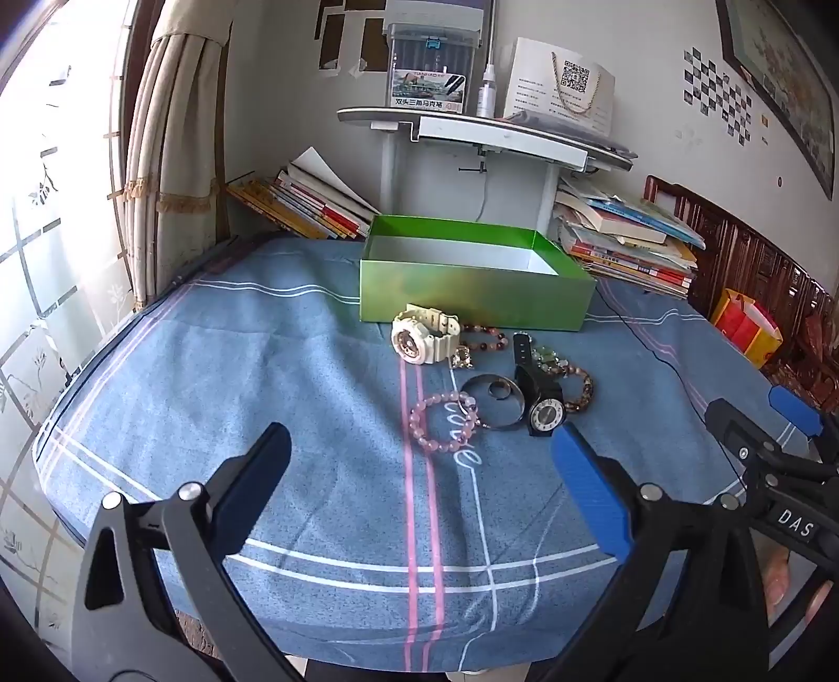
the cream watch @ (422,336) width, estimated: 6.3 centimeters
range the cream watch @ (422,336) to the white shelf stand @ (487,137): 28.9 centimeters
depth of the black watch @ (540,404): 23.0 centimeters
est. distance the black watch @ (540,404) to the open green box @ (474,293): 14.9 centimeters
